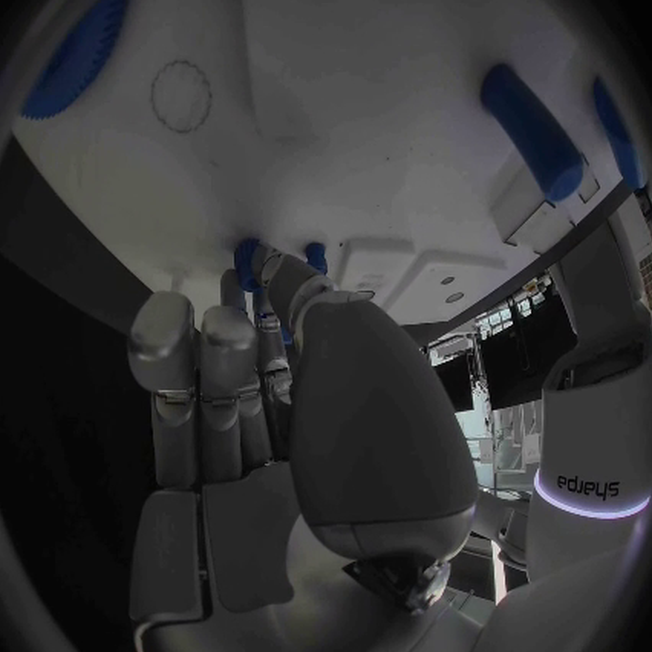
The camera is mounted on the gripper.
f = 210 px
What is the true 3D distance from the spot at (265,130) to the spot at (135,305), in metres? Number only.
0.189
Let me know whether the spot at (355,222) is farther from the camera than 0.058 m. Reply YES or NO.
YES.
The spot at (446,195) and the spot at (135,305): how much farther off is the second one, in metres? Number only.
0.044
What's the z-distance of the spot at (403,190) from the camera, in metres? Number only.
0.099
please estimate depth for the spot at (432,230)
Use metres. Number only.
0.127
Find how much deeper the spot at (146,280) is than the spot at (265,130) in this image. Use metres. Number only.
0.059
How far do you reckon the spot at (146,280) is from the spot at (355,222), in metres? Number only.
0.156
